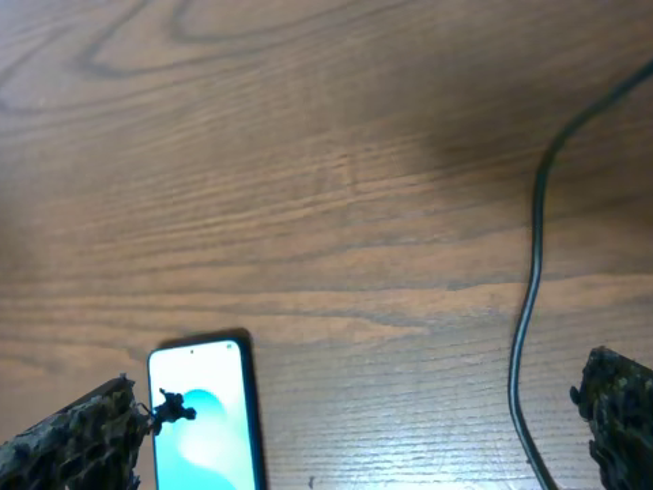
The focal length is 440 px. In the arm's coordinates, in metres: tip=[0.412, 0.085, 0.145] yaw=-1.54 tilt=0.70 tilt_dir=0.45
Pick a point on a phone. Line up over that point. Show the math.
Phone: pixel (200, 366)
Going straight down, the gripper lands at: (438, 362)
Error right in the image ≈ -0.146 m
Error up in the image ≈ -0.005 m
Image right, in the arm's axes = (cos(yaw), sin(yaw)) = (cos(-1.54), sin(-1.54)) = (0.031, -1.000)
Image up, in the arm's axes = (-sin(yaw), cos(yaw)) = (1.000, 0.031)
Move = error right · image right + error up · image up = -0.146 · (0.031, -1.000) + (-0.005) · (1.000, 0.031) = (-0.010, 0.146) m
Goal = tip + move = (0.412, 0.085) + (-0.010, 0.146) = (0.402, 0.231) m
Distance to move = √((-0.010)² + 0.146²) = 0.146 m
Lined up before moving (within 0.02 m)? 0.146 ≥ 0.02, so no
